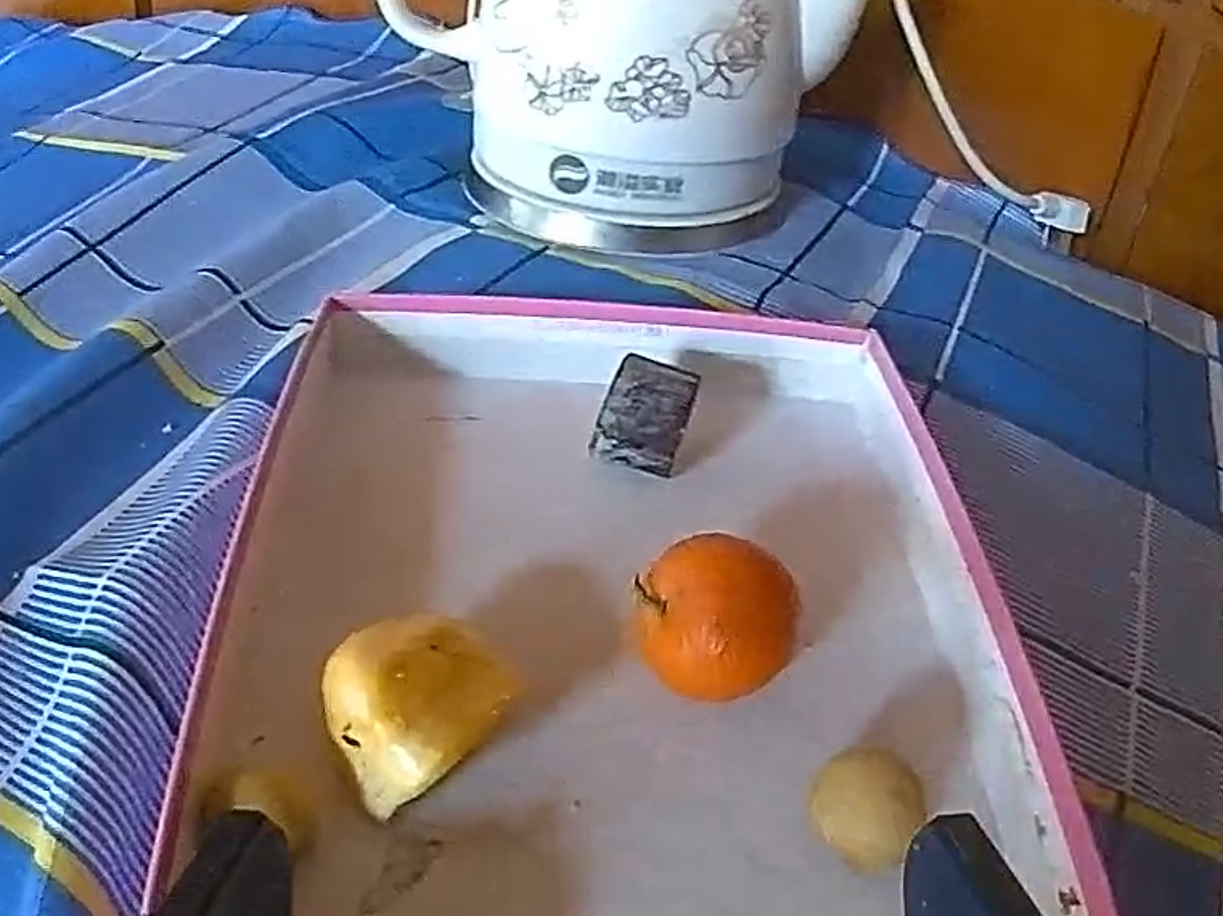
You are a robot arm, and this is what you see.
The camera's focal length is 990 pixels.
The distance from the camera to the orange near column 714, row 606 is 9.1 inches.
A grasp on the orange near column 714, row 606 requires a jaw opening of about 1.6 inches.
